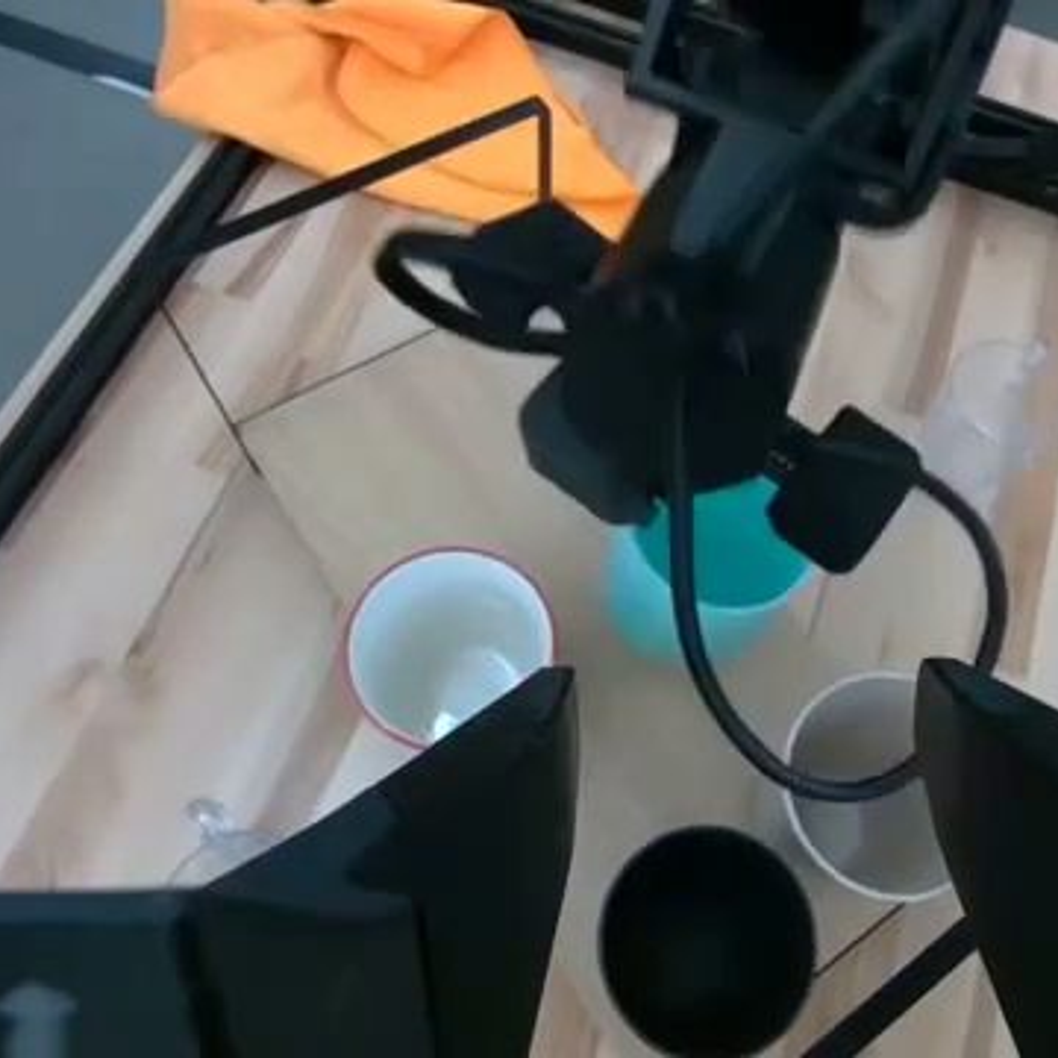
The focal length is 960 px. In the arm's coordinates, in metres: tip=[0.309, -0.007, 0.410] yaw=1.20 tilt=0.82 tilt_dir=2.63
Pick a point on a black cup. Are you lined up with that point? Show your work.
Black cup: at (709, 936)
Going straight down, the gripper lands at: (557, 941)
Offset right in the image ≈ 0.050 m
Offset up in the image ≈ -0.006 m
Image right, in the arm's axes = (cos(yaw), sin(yaw)) = (cos(1.20), sin(1.20)) = (0.362, 0.932)
Image up, in the arm's axes = (-sin(yaw), cos(yaw)) = (-0.932, 0.362)
Move = offset right × image right + offset up × image up = 0.050 × (0.362, 0.932) + (-0.006) × (-0.932, 0.362) = (0.024, 0.044) m
New position = tip + move = (0.309, -0.007) + (0.024, 0.044) = (0.333, 0.037) m
Length of the move = √(0.024² + 0.044²) = 0.050 m
Lined up (within 0.02 m)? 0.050 ≥ 0.02, so no
